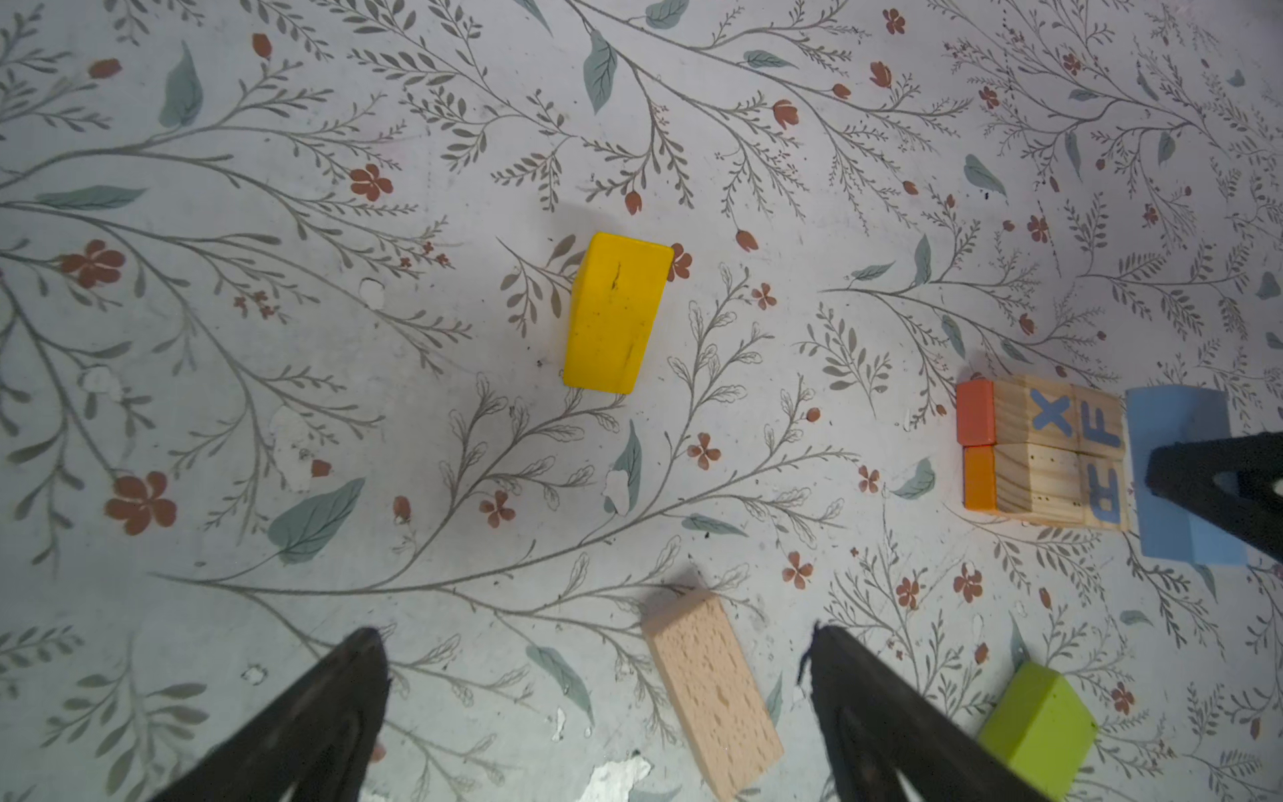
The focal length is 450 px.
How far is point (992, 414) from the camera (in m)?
0.213
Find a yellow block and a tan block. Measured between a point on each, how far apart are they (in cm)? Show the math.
Yellow block: at (621, 279), depth: about 15.9 cm
Tan block: at (701, 663), depth: about 16.2 cm
Offset across the image: about 13.2 cm
Depth offset = 16.2 - 15.9 = 0.3 cm
Distance = sqrt(offset across the image^2 + depth offset^2) = sqrt(13.2^2 + 0.3^2) = 13.2 cm
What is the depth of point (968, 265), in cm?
24.7
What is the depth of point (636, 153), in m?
0.207
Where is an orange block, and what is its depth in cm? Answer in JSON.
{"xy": [977, 432], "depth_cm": 21.7}
